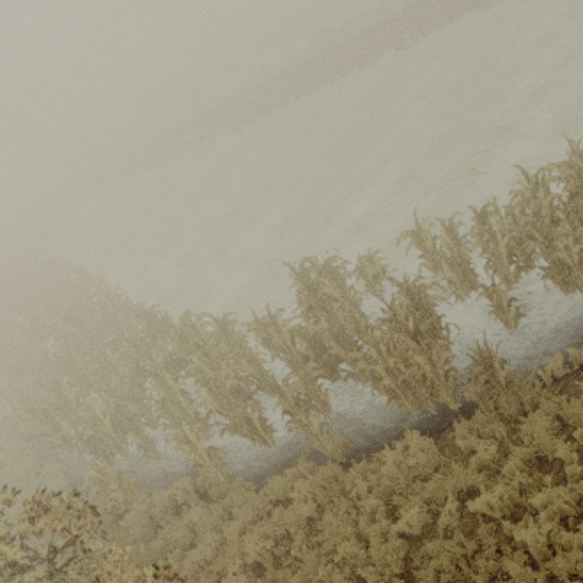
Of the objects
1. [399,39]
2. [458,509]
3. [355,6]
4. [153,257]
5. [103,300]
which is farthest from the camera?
[355,6]

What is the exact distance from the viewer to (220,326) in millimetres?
14666

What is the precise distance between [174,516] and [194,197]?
2354 cm

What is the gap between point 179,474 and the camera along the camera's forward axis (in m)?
12.6

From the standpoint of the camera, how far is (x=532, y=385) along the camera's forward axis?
8978mm

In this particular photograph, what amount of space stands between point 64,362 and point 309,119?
20868 mm

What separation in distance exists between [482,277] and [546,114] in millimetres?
8134

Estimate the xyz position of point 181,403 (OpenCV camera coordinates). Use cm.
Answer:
(-235, 243, 1266)

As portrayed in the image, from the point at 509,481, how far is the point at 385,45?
3091 cm

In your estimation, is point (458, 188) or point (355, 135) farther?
point (355, 135)

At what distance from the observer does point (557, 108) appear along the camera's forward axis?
17.2m

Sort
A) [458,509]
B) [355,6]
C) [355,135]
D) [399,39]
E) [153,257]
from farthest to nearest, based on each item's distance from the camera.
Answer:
[355,6] → [399,39] → [153,257] → [355,135] → [458,509]

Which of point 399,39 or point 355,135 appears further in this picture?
point 399,39

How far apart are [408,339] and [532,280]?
152 inches

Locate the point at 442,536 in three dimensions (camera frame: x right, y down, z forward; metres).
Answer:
(2.09, 3.36, 7.67)

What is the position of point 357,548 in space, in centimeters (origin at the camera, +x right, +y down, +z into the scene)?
(94, 360, 792)

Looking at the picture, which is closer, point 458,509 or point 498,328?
point 458,509

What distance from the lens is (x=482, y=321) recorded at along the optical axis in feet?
36.4

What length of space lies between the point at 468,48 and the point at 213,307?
18.2m
